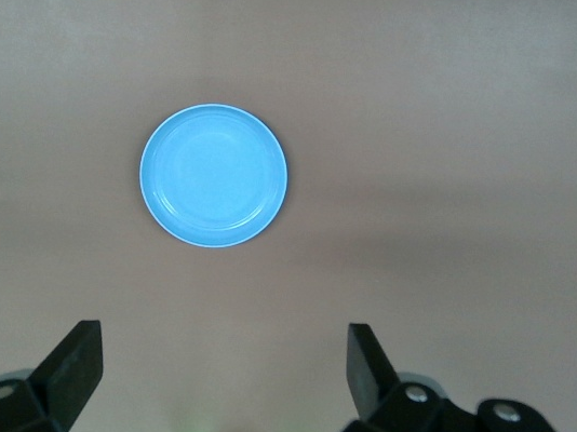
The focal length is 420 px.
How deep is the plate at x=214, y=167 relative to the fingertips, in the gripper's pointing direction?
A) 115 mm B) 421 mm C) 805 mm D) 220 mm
B)

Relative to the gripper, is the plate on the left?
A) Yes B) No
A)

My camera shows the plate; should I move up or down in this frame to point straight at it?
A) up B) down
A)

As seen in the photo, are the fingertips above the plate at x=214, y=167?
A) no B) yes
A)

